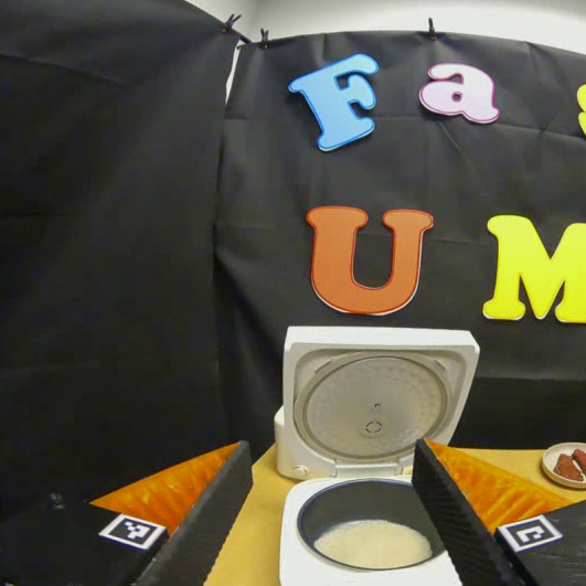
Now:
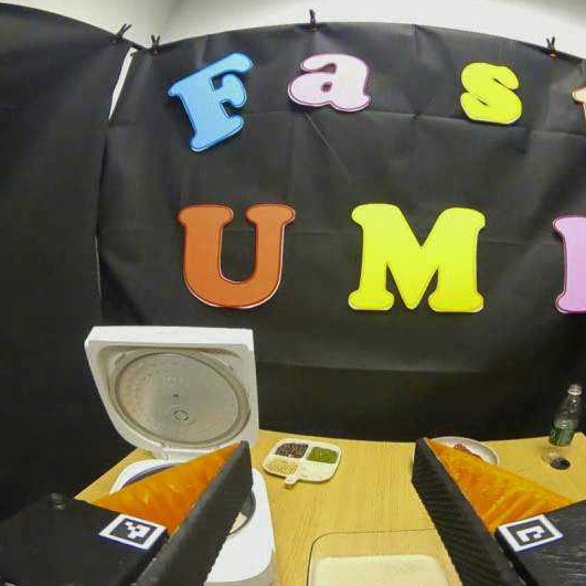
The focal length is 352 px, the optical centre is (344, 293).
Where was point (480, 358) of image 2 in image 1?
out of view
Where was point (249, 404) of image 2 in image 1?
[453, 414]
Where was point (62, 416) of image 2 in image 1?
[156, 424]
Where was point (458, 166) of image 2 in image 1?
[579, 182]
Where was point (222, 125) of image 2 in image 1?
[352, 126]
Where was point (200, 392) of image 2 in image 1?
[403, 401]
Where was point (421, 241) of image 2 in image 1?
[550, 253]
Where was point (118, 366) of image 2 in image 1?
[321, 372]
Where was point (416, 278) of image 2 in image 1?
[545, 289]
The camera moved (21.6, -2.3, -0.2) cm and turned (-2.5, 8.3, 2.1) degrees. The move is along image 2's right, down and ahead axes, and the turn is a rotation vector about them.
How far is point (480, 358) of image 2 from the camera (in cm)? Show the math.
In image 1: out of view, so can't triangulate
Depth ≈ 86.5 cm
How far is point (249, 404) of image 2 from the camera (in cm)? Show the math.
In image 1: (453, 414)
Lens distortion: too large to triangulate
Depth ≈ 45.2 cm
